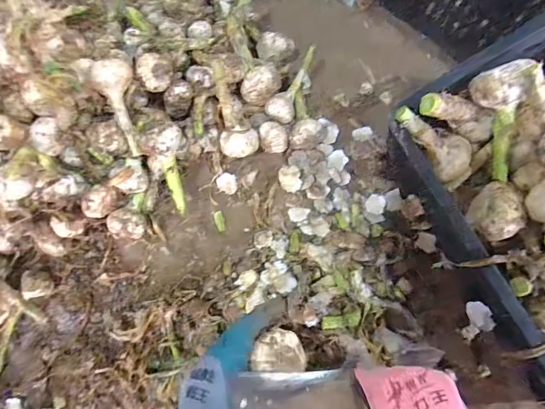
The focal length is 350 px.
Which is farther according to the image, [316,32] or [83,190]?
[316,32]

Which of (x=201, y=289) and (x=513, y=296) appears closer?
(x=513, y=296)

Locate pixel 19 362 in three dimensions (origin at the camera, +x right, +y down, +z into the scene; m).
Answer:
(-0.376, 0.235, 0.504)

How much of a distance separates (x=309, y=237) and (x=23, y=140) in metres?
0.423

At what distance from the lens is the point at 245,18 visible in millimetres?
599

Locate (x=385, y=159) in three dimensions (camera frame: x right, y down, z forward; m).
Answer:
(0.190, -0.077, 0.604)

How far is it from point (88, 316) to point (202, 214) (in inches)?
9.16

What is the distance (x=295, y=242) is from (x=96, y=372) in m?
0.350

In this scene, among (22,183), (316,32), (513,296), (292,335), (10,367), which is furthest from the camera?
(316,32)

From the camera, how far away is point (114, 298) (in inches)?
20.98

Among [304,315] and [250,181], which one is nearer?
[304,315]

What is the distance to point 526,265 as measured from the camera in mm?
383

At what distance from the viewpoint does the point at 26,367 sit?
503 mm

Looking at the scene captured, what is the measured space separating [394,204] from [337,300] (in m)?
0.195

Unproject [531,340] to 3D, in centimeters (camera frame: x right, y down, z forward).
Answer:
(25.5, 13.4, 35.7)

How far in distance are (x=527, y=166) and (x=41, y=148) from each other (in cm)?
59.4

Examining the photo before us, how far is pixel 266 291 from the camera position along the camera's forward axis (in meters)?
0.514

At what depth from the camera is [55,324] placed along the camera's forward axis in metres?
0.521

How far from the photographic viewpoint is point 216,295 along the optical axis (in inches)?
20.53

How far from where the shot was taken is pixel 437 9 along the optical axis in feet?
2.061

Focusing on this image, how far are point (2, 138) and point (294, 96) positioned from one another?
0.420 meters

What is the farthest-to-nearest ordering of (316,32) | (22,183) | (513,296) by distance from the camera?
(316,32)
(22,183)
(513,296)

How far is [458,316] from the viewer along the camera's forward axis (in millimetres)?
555
